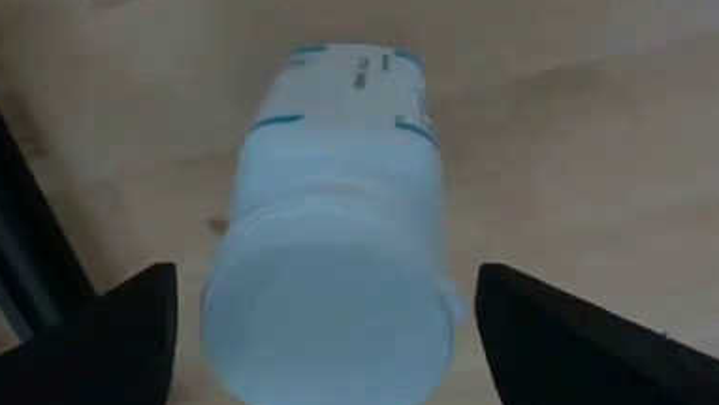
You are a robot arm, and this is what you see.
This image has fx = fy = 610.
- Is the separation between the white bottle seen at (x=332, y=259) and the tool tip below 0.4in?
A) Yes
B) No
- B
